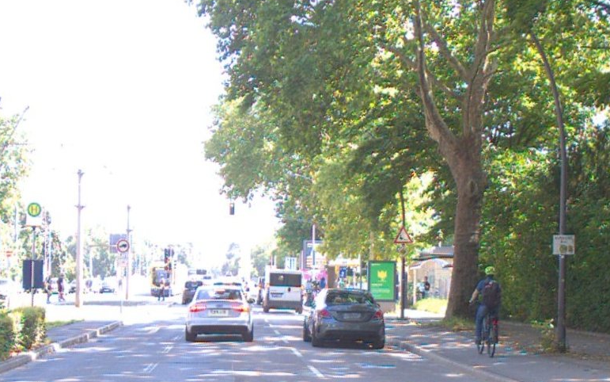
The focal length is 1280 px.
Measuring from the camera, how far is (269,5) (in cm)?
3534

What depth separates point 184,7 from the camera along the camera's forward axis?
41087mm

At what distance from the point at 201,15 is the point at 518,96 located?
11194 mm

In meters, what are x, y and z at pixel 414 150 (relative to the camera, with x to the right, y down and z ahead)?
(4.66, -1.63, 55.08)

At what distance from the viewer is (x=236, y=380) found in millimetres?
20375

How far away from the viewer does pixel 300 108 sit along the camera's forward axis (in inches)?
1592

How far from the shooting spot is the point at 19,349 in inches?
1052

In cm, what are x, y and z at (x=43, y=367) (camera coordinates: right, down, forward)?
(-512, 327, 2469)

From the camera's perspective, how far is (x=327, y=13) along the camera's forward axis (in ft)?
113

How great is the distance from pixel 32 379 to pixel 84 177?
49416 millimetres

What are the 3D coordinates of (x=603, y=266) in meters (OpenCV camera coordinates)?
(7.88, 1.91, 34.09)

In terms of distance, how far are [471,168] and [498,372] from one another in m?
18.2

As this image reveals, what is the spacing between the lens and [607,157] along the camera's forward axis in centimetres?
3881

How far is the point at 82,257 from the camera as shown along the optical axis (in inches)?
2727

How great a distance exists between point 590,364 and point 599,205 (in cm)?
1376

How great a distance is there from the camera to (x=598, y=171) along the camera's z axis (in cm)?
3925
